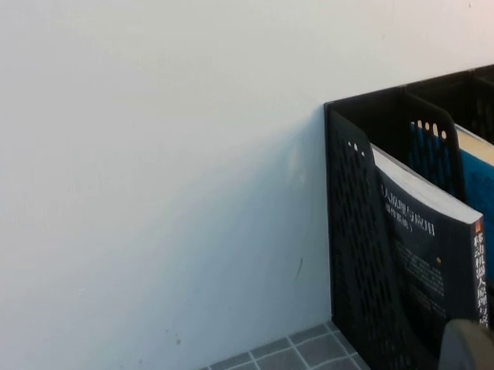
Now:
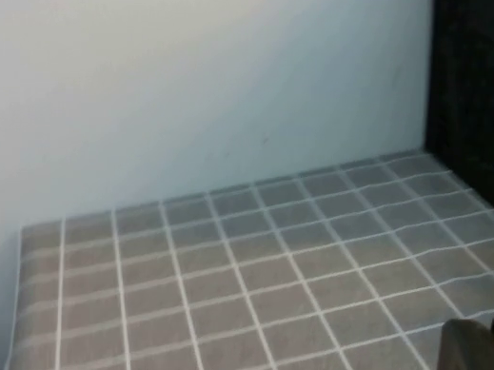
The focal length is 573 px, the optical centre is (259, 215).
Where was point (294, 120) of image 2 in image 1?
[202, 321]
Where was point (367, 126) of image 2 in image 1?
[275, 313]
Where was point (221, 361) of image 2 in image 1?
out of view
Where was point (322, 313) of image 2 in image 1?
out of view
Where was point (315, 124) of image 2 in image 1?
[224, 320]
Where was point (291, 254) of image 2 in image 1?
out of view
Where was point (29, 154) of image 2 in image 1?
out of view
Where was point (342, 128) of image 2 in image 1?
[251, 320]
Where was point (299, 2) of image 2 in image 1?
[196, 223]
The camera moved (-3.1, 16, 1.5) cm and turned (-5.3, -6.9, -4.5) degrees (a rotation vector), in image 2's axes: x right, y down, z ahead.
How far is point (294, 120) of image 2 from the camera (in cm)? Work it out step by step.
Match in image 1: (202, 321)
Lens distortion: small
Corrected for the turn = (202, 321) rotated by (5.3, 6.9, 4.5) degrees = (266, 265)
Shift in y = 265 - 120 = 145 px
Pixels from centre = 265 - 215 = 50 px
Depth = (focal length * move down - pixels from centre * move ahead) / shift = (573 * 16 - 50 * 1.5) / 145 = (9168 - 75) / 145 = 9093 / 145 = 62.7 cm
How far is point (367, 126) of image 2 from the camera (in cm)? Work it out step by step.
Match in image 1: (275, 313)
Lens distortion: small
Corrected for the turn = (275, 313) rotated by (5.3, 6.9, 4.5) degrees = (338, 263)
Shift in y = 263 - 126 = 137 px
Pixels from centre = 263 - 215 = 48 px
Depth = (focal length * move down - pixels from centre * move ahead) / shift = (573 * 16 - 48 * 1.5) / 137 = (9168 - 72) / 137 = 9096 / 137 = 66.4 cm
